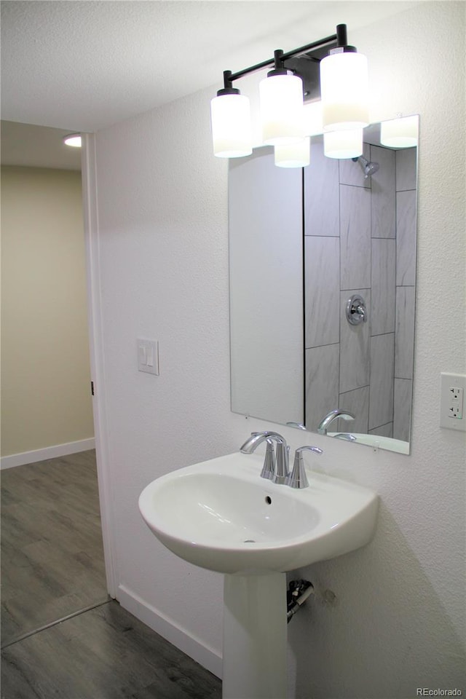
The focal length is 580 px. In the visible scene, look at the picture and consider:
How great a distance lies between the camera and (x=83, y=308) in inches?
181

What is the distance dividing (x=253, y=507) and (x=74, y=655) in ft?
3.74

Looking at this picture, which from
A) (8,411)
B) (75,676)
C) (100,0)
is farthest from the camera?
(8,411)

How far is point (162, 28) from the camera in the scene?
1404 mm

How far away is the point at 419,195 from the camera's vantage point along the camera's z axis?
1386 millimetres

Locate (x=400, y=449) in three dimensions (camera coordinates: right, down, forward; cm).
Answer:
(43, 26, 147)

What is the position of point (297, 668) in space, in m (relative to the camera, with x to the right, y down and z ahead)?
(0.20, 1.00, 1.81)

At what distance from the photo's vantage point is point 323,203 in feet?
5.34

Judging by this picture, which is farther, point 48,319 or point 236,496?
point 48,319

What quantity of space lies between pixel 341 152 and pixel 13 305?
3.36 m

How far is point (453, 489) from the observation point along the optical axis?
138 cm

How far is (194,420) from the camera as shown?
2.15 m

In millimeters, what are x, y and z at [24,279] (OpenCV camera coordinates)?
(-1557, -525, 4297)

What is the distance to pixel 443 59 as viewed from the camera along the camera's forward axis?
51.4 inches

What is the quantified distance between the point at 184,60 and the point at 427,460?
127 centimetres

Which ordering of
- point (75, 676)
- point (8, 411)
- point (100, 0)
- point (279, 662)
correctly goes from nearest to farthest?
point (100, 0), point (279, 662), point (75, 676), point (8, 411)

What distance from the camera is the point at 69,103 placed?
2010 millimetres

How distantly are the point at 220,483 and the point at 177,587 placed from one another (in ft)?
2.62

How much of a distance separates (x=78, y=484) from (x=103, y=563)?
1.16 m

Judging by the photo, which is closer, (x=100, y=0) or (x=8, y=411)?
(x=100, y=0)

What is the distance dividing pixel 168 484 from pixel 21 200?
128 inches

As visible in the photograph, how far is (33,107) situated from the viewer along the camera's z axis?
2049 millimetres

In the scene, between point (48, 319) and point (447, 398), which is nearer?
point (447, 398)
